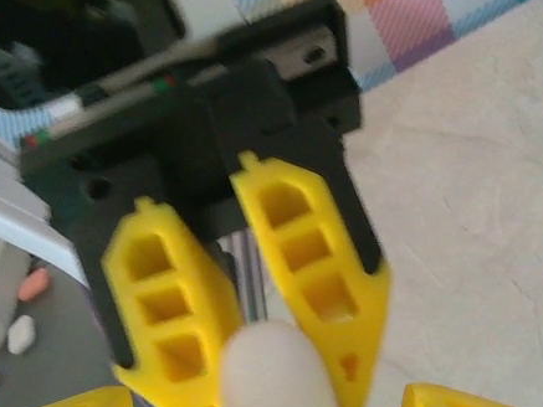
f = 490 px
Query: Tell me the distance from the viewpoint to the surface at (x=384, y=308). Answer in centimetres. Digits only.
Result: 10.5
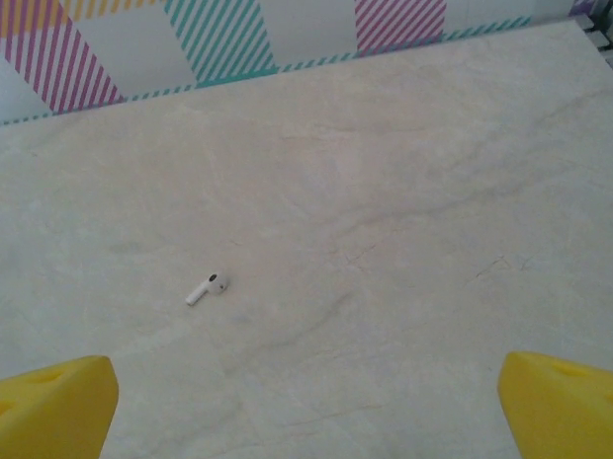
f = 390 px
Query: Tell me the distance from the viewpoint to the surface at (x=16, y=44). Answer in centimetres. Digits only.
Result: 37.0
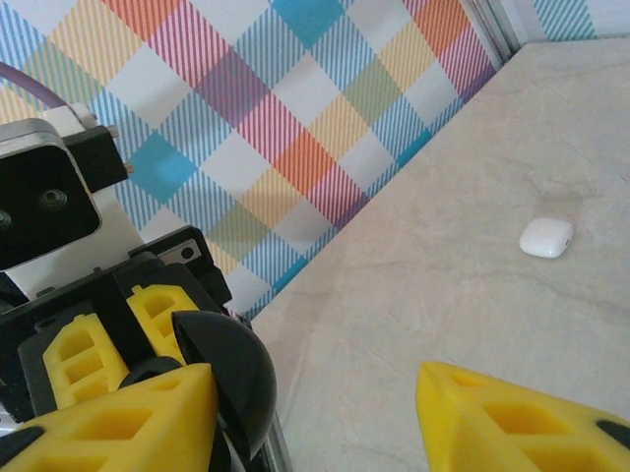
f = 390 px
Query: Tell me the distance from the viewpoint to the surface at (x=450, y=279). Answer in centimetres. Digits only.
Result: 47.6
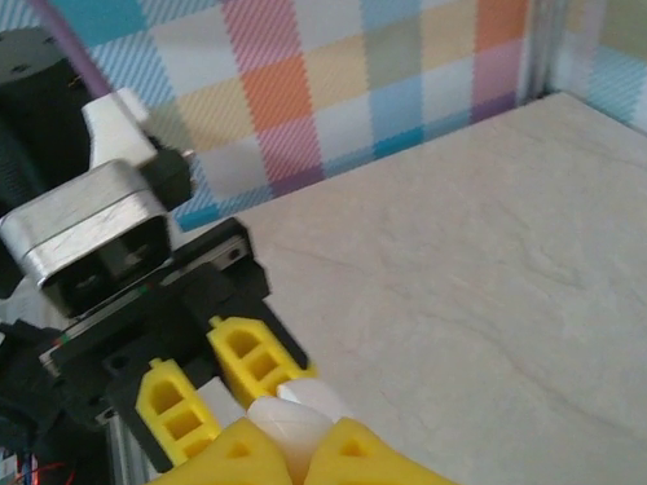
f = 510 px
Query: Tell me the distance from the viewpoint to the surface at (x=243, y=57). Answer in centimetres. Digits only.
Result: 64.5
